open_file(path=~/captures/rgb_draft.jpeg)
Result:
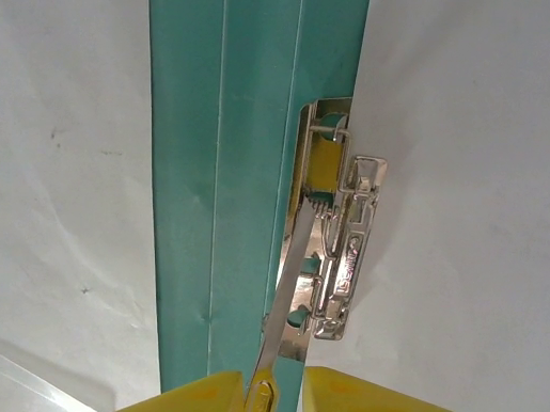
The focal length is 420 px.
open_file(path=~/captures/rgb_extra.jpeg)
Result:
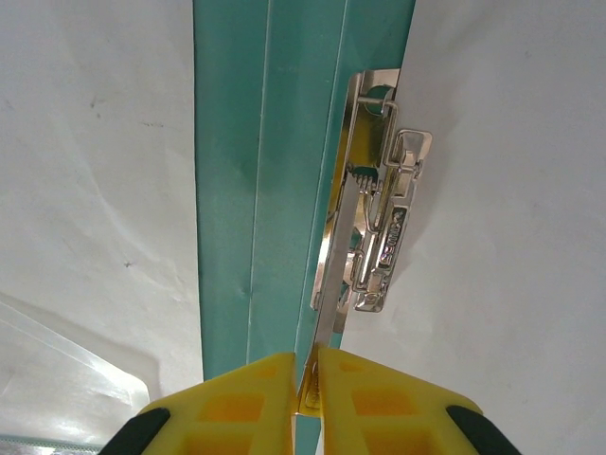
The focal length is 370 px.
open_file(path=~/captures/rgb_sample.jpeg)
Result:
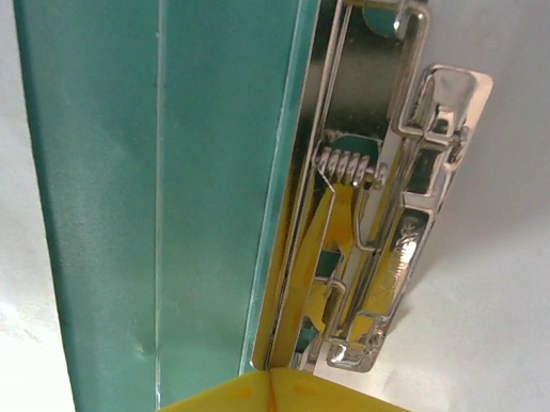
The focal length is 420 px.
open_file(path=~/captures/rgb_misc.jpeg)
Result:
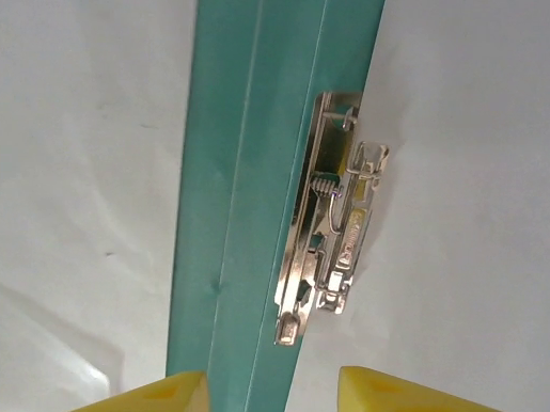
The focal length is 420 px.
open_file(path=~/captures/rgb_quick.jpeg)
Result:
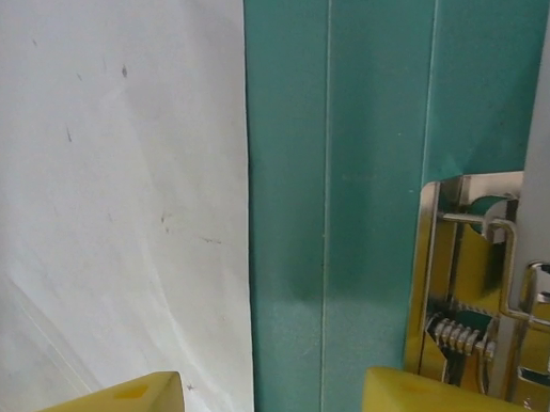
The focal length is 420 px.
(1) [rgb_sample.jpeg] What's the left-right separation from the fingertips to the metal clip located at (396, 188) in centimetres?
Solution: right 2.1 centimeters
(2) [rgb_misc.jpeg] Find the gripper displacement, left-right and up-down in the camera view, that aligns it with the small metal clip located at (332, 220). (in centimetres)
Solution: right 2.3 centimeters and up 0.7 centimeters
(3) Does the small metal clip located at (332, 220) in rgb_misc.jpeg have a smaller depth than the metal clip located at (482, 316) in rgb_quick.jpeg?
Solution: no
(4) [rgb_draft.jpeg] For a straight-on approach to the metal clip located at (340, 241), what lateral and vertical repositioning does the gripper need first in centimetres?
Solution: right 2.3 centimeters and up 0.9 centimeters
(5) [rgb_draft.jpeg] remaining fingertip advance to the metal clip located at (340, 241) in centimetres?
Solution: approximately 5.6 centimeters
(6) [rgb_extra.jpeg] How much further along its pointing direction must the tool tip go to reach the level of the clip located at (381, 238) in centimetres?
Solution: approximately 4.3 centimeters
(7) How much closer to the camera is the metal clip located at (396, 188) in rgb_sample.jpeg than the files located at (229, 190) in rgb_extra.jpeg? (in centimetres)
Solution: 5.0 centimeters
